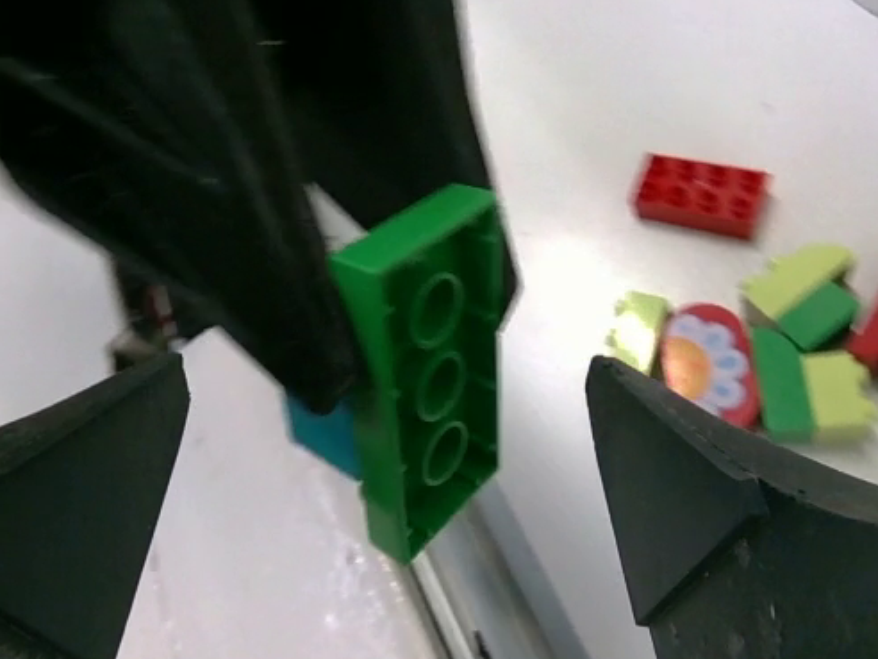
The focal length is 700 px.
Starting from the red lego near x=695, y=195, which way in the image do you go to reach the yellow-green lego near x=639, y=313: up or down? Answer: down
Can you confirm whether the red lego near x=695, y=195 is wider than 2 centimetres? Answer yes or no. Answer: yes
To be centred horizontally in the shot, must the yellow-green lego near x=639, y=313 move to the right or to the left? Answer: left
